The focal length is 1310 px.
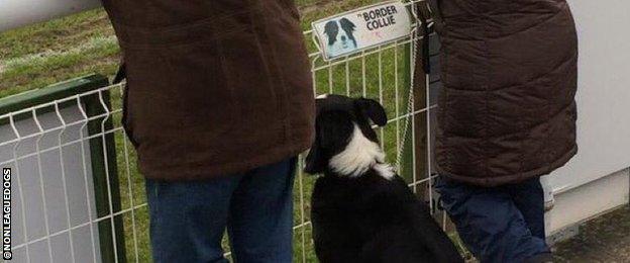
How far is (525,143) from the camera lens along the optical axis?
461cm

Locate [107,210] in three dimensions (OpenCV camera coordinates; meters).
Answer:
(-0.69, 0.27, 4.38)

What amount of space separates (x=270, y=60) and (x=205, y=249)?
59 centimetres

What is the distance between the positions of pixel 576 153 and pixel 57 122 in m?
2.18

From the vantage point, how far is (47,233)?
421cm

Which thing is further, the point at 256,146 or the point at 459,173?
the point at 459,173

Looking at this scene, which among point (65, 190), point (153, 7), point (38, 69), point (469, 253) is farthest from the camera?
point (38, 69)

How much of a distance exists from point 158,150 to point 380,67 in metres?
1.72

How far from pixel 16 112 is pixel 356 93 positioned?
2.14 metres

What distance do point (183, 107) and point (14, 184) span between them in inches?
35.2

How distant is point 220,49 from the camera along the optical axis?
3396 millimetres

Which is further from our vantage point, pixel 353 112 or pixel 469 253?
pixel 469 253

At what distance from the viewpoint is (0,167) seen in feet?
13.1

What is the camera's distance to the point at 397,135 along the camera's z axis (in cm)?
530

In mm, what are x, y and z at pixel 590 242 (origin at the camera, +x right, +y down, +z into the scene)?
(1214, 488, 5777)

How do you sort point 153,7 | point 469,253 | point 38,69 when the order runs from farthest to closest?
point 38,69 → point 469,253 → point 153,7

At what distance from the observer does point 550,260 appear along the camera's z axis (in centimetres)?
487

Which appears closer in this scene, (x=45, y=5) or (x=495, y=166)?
(x=45, y=5)

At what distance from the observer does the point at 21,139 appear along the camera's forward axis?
4.00 m

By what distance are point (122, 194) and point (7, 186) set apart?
1231mm

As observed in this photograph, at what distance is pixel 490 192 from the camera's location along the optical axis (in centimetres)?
478

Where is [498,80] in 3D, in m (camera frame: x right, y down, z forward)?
(0.63, -0.17, 4.49)

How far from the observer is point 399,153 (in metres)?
5.34
